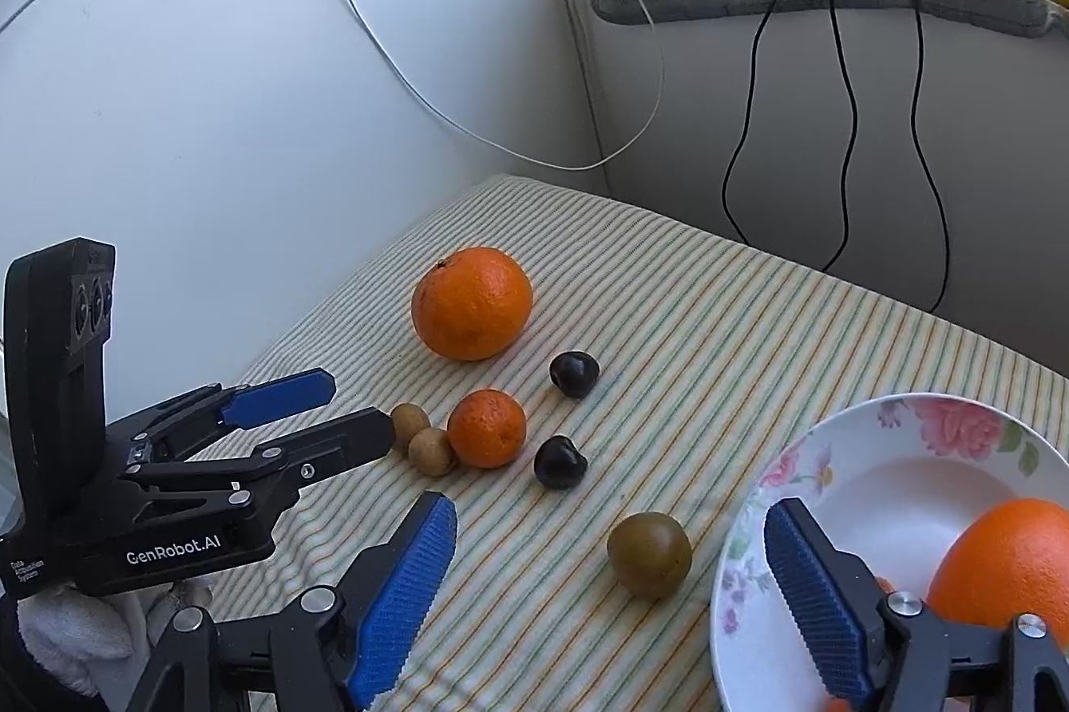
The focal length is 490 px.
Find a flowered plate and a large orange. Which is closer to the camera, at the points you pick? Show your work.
Flowered plate: pixel (893, 476), depth: about 17.6 cm
Large orange: pixel (473, 302), depth: about 25.2 cm
Compare the depths: 17.6 < 25.2
Closer to the camera: flowered plate
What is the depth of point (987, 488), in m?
0.16
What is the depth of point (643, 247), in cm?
32.4
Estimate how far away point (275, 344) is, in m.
0.34
